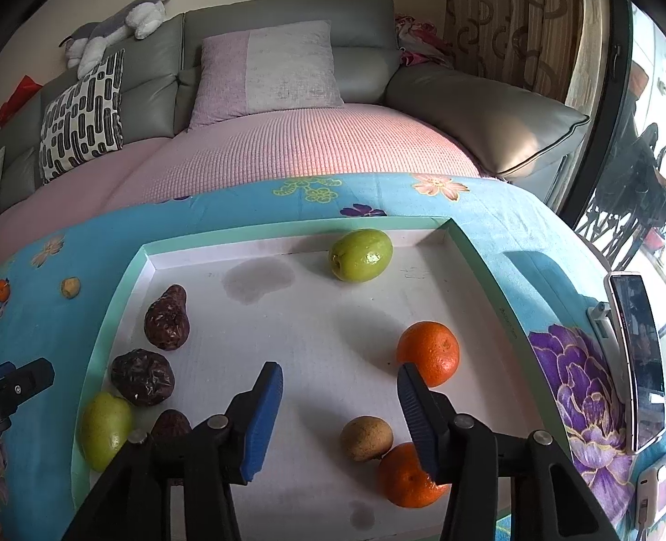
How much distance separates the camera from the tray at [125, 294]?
7.3 in
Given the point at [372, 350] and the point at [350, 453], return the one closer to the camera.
The point at [350, 453]
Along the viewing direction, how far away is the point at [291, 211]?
11.6 in
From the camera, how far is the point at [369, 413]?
5.7 in
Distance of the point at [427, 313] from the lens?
7.8 in
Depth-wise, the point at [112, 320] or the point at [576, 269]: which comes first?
The point at [112, 320]
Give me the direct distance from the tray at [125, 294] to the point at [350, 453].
8.2 in
